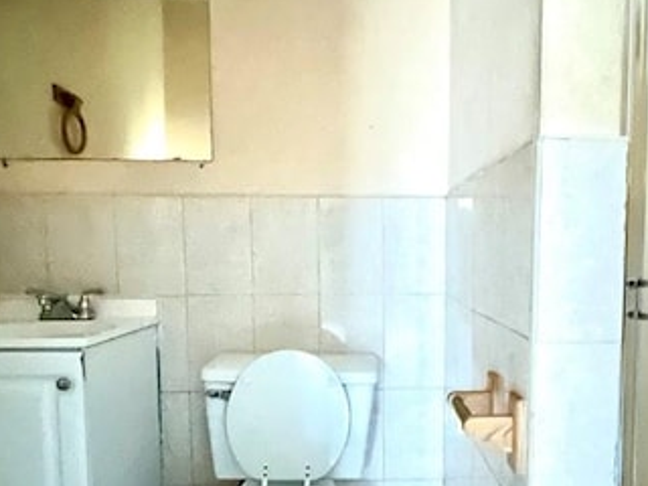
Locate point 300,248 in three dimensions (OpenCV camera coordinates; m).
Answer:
(-0.06, 0.02, 1.79)

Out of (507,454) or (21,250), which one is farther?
(21,250)

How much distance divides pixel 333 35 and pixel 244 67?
291 mm

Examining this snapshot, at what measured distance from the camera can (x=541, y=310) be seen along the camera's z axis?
31.7 inches

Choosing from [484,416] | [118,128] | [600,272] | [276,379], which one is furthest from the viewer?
[118,128]

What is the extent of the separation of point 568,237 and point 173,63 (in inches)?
55.9

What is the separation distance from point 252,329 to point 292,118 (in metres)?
0.67

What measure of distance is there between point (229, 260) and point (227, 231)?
89 mm

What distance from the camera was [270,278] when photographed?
1.80m

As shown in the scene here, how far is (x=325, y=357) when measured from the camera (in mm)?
1717

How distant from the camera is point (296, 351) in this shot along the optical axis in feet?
5.33

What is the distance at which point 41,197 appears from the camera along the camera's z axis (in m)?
1.87

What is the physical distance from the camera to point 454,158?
1.63 metres

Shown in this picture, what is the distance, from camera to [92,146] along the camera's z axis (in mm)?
1857

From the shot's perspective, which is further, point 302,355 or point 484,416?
point 302,355

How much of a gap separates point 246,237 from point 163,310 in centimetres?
35

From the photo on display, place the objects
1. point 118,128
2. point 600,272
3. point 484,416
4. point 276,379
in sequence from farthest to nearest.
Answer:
point 118,128, point 276,379, point 484,416, point 600,272

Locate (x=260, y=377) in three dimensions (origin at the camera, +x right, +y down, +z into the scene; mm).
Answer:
(-169, 386, 1576)

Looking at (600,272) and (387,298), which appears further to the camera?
(387,298)

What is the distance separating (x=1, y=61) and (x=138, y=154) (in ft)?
1.58

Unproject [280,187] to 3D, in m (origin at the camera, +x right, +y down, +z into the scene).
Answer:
(-0.12, -0.16, 1.81)

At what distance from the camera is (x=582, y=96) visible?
2.65 ft

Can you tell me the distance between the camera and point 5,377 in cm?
139
